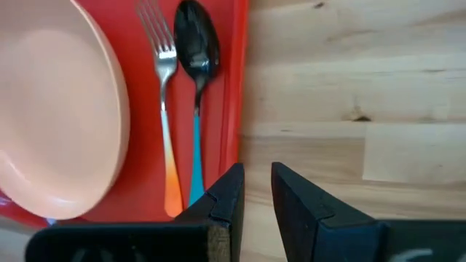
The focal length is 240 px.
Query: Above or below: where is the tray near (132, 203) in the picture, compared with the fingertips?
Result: below
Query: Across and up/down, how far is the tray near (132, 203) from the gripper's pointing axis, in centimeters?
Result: left: 13.1 centimeters / down: 11.7 centimeters
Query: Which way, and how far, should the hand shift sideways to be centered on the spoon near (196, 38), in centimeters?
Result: left: 4.5 centimeters
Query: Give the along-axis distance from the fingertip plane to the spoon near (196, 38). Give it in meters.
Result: 0.118 meters
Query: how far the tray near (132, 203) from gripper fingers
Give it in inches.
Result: 8.5 inches
